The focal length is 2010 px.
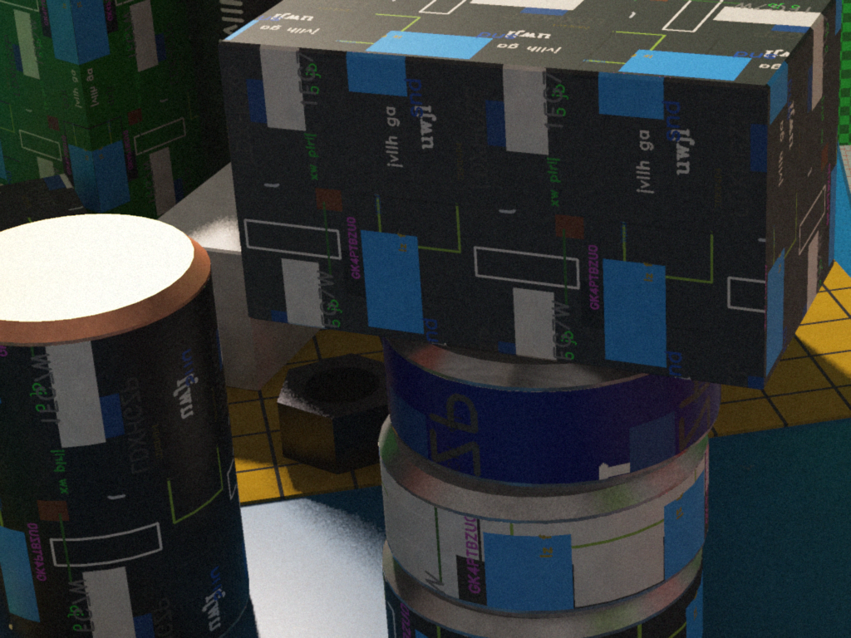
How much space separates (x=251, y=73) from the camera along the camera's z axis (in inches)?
18.43

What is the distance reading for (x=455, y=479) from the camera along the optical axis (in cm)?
49.3

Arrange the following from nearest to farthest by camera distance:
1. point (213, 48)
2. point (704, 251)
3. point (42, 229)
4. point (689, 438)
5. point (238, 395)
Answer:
point (704, 251) → point (689, 438) → point (42, 229) → point (238, 395) → point (213, 48)

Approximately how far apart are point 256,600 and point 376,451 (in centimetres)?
7.9

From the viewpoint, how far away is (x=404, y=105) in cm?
45.5

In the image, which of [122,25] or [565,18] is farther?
[122,25]

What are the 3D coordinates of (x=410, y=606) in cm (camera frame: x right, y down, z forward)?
(-0.4, 7.3, 51.3)

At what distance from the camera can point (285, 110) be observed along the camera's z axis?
0.469 meters

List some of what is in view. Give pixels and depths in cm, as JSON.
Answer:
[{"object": "nut", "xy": [334, 413], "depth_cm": 62.7}]

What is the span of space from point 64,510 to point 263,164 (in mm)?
108

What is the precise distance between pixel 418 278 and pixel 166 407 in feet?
0.269

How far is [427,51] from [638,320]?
7.7cm

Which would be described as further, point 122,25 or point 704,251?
point 122,25

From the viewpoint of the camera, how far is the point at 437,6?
1.582 ft

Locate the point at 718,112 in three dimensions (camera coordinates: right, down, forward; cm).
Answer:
(6.2, -4.4, 42.5)

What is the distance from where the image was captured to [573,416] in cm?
47.0

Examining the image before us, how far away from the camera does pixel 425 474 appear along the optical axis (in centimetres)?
49.6

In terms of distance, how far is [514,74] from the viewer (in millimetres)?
441
